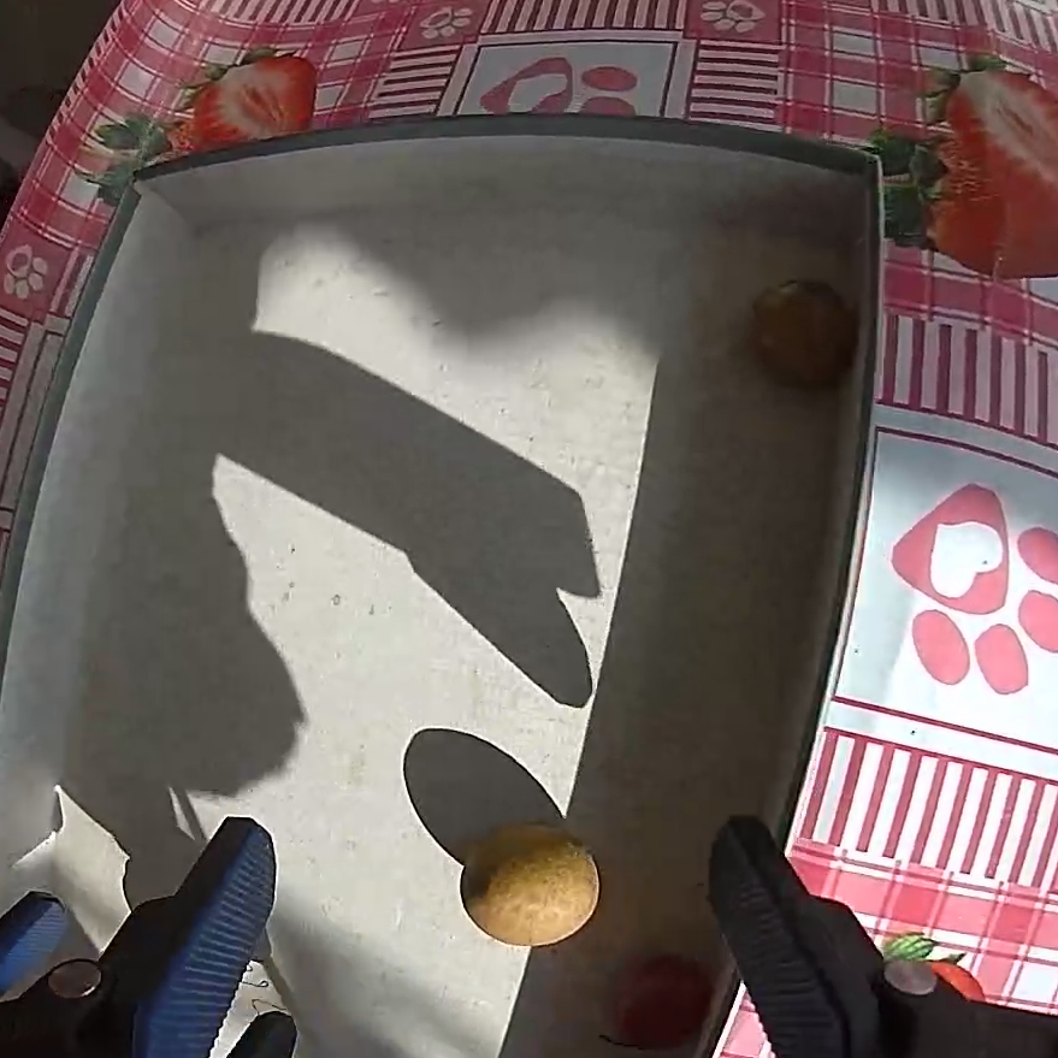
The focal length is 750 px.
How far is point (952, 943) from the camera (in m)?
0.134
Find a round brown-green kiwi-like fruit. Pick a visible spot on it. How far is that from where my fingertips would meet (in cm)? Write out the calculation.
Where the fingertips would meet: pixel (495, 843), depth ≈ 12.9 cm
Round brown-green kiwi-like fruit: pixel (531, 884), depth ≈ 14.1 cm
Ahead = object depth - fingertip depth = 14.1 - 12.9 = 1.2 cm
Right of the fingertips ≈ 0.7 cm
Down from the fingertips ≈ 1.2 cm
Straight-line distance = sqrt(ahead^2 + right^2 + down^2) = sqrt(1.2^2 + 0.7^2 + 1.2^2) = 1.8 cm
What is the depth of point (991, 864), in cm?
13.3
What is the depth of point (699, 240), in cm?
16.0
